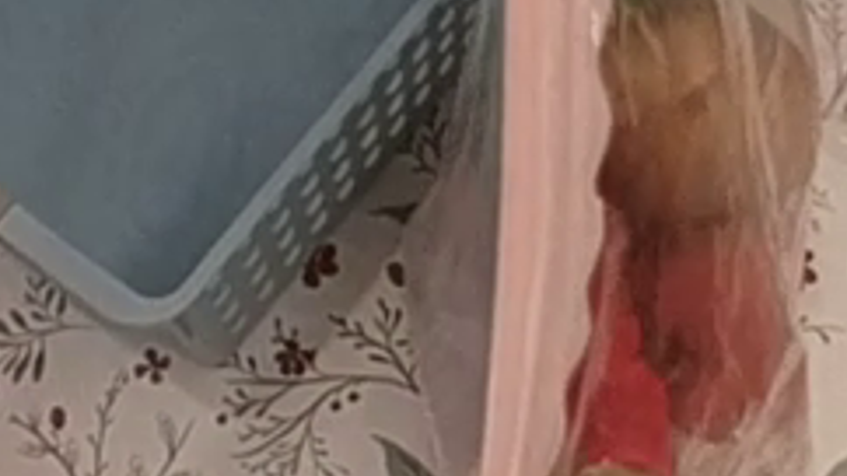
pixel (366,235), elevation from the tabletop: 0.0 cm
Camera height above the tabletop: 38.9 cm
